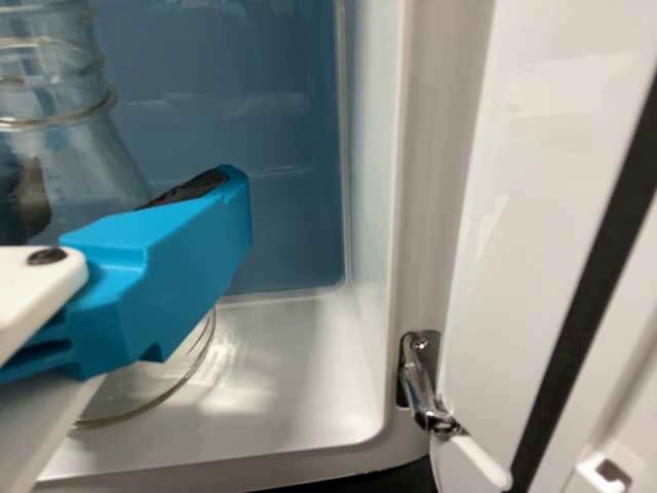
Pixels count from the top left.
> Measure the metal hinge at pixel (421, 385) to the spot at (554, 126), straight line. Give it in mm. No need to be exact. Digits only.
89
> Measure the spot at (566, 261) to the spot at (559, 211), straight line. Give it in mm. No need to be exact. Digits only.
9
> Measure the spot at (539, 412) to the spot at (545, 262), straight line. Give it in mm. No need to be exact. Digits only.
35
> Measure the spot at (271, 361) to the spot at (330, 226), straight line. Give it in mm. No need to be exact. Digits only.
69
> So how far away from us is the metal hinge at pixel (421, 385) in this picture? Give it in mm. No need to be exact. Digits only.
136
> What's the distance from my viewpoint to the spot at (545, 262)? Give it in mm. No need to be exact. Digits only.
81
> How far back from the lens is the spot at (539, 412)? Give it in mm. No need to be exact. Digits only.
94
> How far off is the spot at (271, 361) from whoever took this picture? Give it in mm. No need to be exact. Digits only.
190
